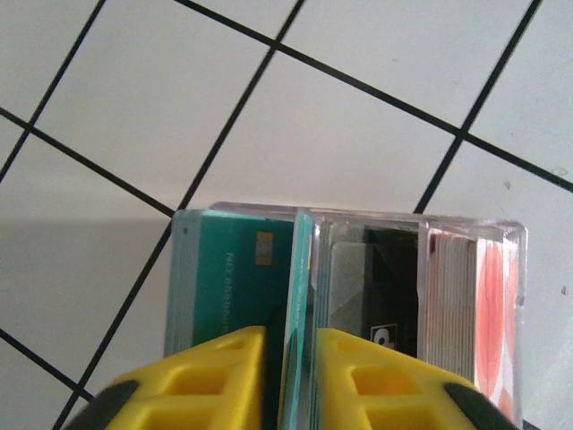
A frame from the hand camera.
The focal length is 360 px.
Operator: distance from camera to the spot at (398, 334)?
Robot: around 0.121 m
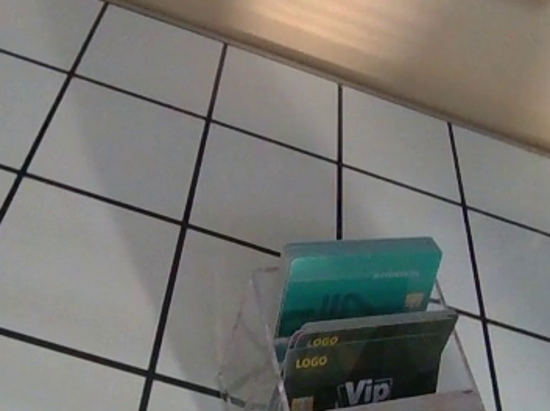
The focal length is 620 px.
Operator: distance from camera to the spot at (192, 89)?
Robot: around 0.449 m
